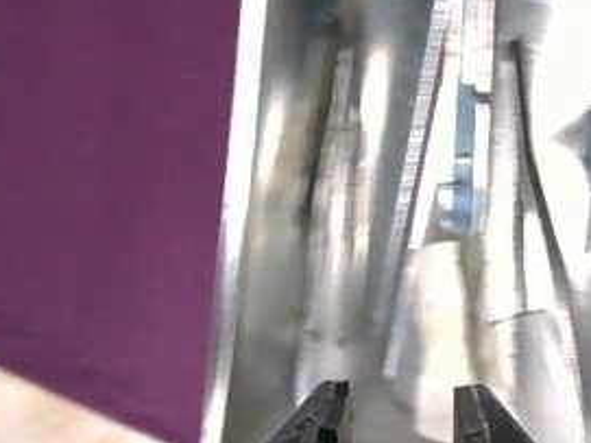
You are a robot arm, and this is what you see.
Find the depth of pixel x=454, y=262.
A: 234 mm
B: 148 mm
A
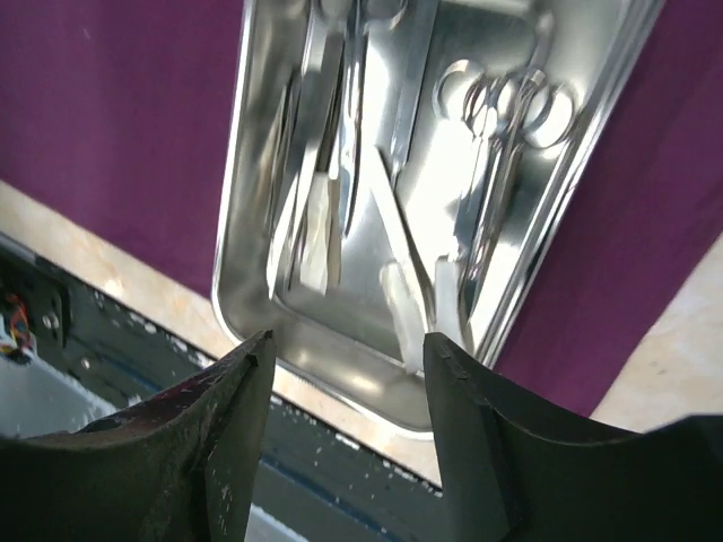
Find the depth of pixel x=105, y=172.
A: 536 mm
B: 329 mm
B
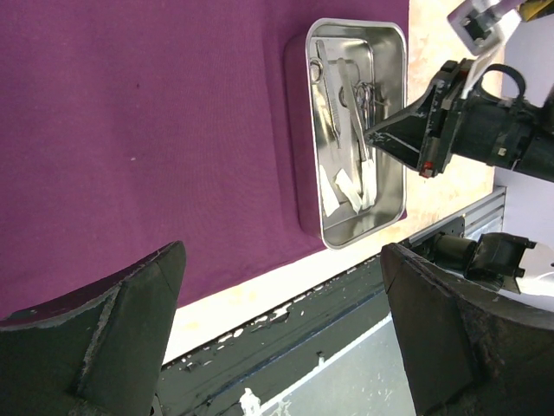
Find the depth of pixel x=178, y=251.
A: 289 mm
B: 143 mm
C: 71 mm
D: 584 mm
B
